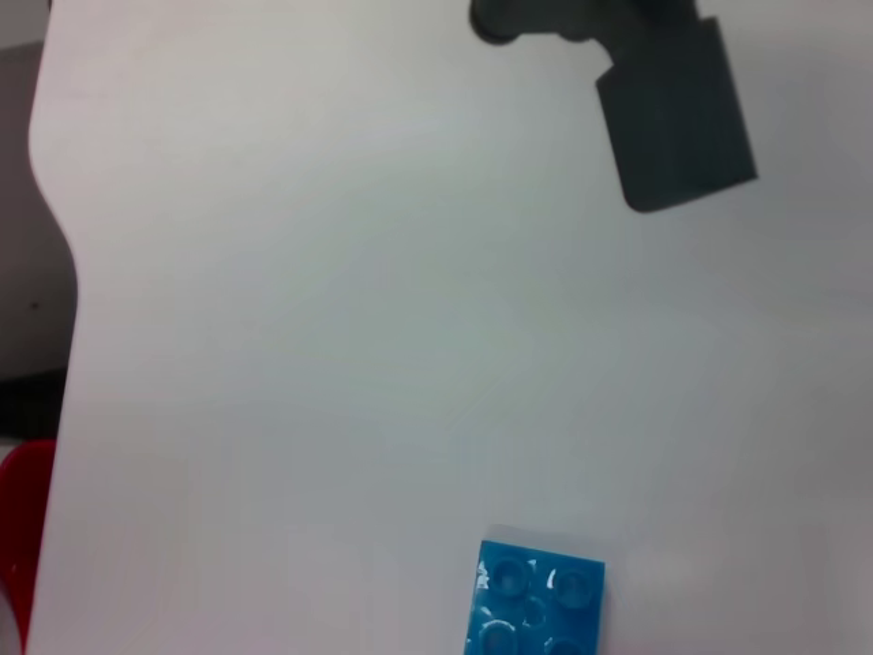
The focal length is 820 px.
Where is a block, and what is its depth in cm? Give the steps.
Position in the image: (535, 606)
Opposite edges: (472, 596), (602, 609)
Size in pixels = sqrt((602 - 472)^2 + (609 - 596)^2) = 131 px
Actual size ≈ 3.2 cm
Depth = focal length * actual size / size in pixels = 820 * 3.2 / 131 = 20.0 cm
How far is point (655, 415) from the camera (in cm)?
22.3
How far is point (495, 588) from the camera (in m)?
0.203
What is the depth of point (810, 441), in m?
0.218
